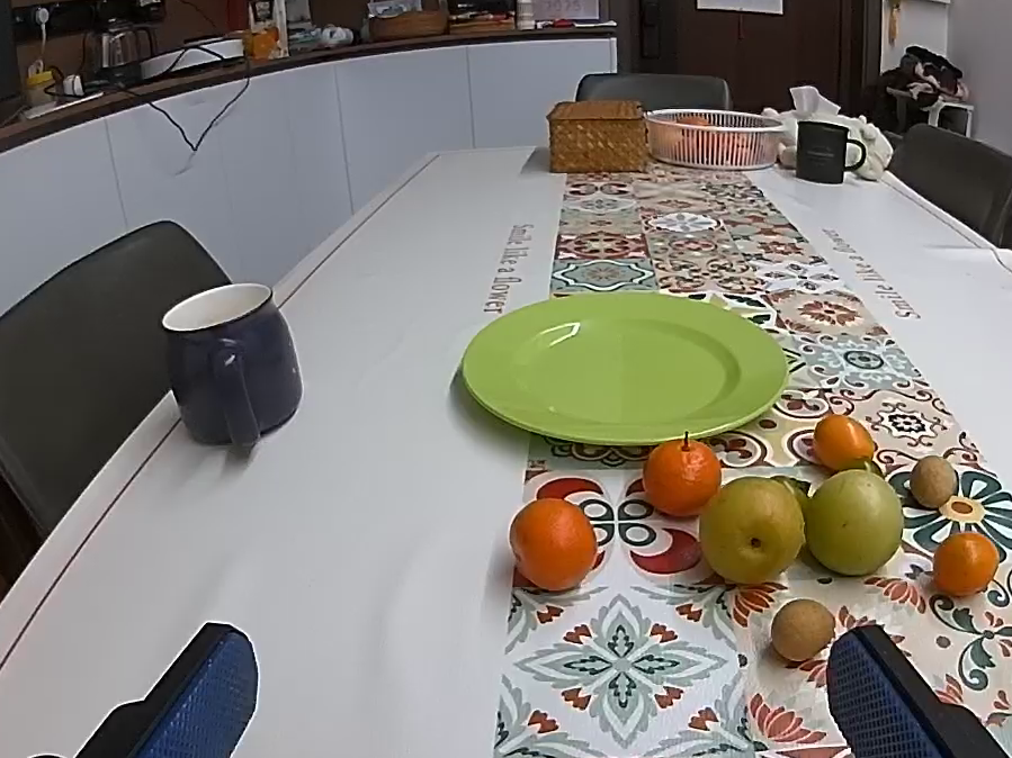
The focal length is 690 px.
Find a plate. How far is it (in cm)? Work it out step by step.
Position in the image: (646, 367)
Edge pixels: (462, 368), (787, 368)
Span in the image = 787 − 462 = 325 px
True span ≈ 22.2 cm
Distance from the camera = focal length × true span ÷ span in the image = 690 × 22.2 ÷ 325 = 47.1 cm
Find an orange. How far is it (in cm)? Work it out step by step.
Position in the image: (552, 534)
Edge pixels: (538, 498), (568, 587)
Span in the image = √((568 − 538)² + (587 − 498)²) = 94 px
True span ≈ 4.2 cm
Distance from the camera = focal length × true span ÷ span in the image = 690 × 4.2 ÷ 94 = 30.8 cm
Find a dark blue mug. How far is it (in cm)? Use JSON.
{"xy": [233, 367], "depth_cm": 39.0}
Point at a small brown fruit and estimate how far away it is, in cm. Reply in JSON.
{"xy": [803, 625], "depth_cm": 26.5}
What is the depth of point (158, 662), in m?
0.28
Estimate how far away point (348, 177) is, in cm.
213.7
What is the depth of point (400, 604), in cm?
31.7
